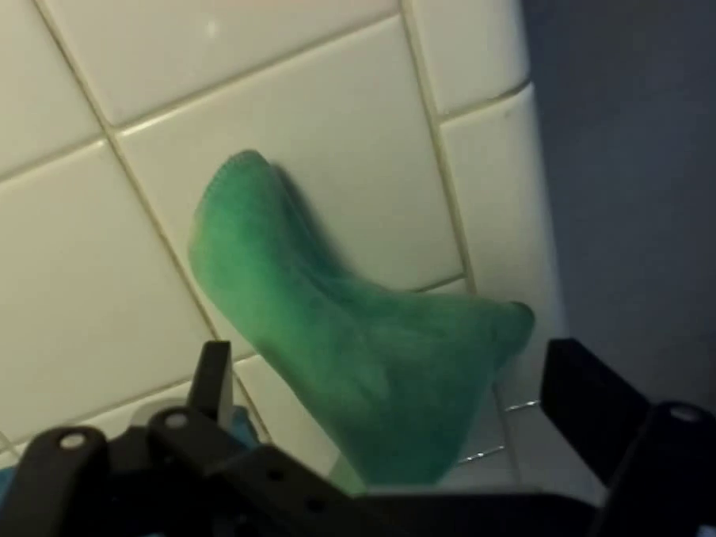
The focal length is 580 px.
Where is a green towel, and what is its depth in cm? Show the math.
Position in the image: (389, 357)
Edge pixels: (189, 249), (475, 412)
Size in pixels = sqrt((475 - 189)**2 + (412 - 249)**2) = 329 px
True size ~ 10.7 cm
Distance from the camera = focal length * true size / size in pixels = 580 * 10.7 / 329 = 18.9 cm
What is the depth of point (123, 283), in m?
0.240
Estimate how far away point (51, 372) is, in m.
0.257
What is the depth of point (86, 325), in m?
0.248
